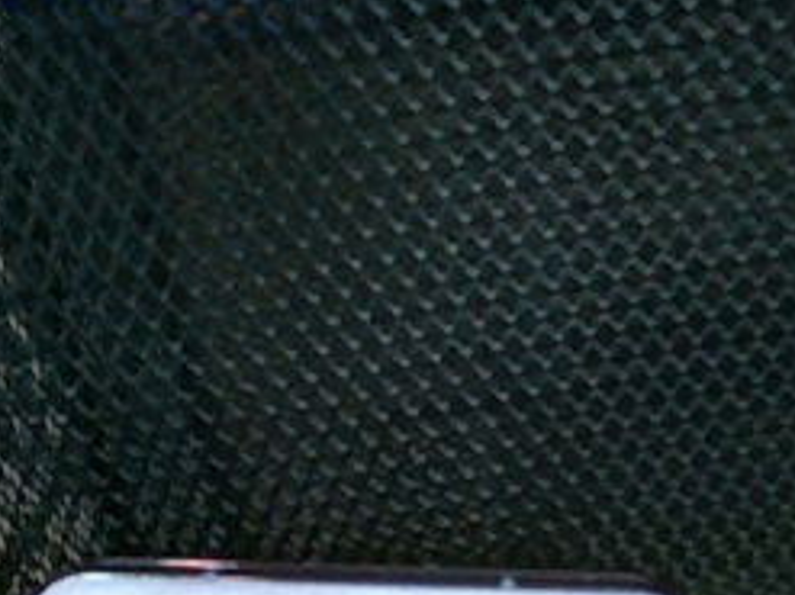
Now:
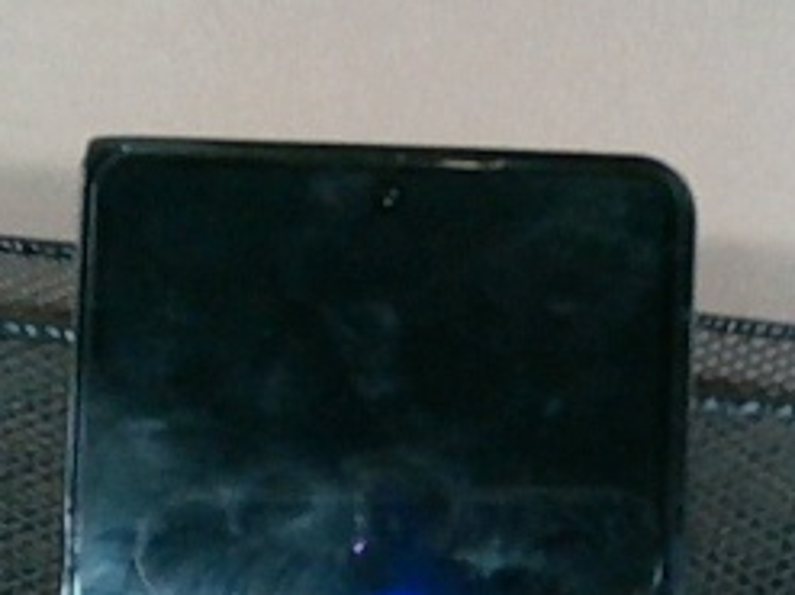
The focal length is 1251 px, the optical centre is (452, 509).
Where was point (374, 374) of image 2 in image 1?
out of view
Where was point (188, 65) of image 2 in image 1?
out of view
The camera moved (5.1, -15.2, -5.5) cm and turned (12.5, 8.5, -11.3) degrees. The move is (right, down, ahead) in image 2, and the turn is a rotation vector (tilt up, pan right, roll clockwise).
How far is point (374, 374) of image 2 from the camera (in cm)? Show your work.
Same point in image 1: out of view, so can't triangulate
Estimated depth ≈ 15.1 cm
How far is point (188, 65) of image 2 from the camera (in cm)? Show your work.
Same point in image 1: out of view, so can't triangulate
Estimated depth ≈ 23.7 cm
